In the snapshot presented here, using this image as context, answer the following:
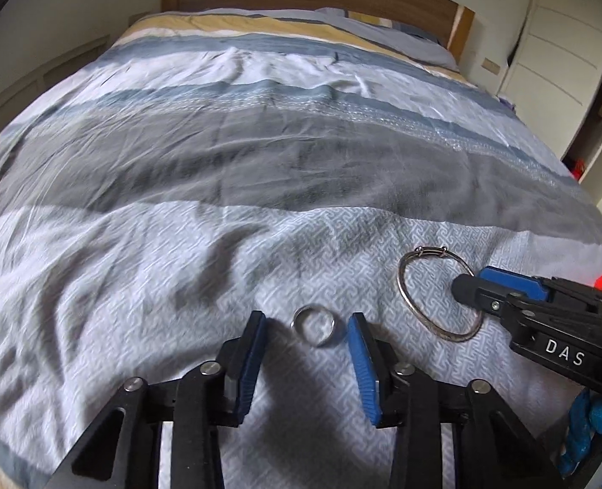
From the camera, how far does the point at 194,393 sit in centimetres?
6.3

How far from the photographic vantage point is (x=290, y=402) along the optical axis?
0.313ft

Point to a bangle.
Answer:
(403, 289)

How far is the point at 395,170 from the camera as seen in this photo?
0.712ft

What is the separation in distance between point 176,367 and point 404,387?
0.302ft

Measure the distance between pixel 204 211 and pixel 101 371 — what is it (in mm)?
110

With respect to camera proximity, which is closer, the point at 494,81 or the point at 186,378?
the point at 186,378

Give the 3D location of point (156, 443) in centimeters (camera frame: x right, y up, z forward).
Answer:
(-4.4, -5.9, 5.2)

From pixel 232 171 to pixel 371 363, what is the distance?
0.157m

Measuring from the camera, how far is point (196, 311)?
0.375 feet

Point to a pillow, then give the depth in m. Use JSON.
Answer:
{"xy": [408, 43], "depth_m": 0.949}

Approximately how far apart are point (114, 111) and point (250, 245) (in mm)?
296

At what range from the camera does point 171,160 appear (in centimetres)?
18.4

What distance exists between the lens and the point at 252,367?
0.276 feet

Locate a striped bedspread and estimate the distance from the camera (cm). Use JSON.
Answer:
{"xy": [216, 166], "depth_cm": 18.4}

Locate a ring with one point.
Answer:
[315,326]

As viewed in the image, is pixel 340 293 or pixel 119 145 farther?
pixel 119 145

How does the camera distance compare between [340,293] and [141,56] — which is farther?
[141,56]

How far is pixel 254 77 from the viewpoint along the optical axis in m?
0.340

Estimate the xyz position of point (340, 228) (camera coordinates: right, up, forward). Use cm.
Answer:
(2.4, 1.0, 16.0)

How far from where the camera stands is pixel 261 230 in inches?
5.92
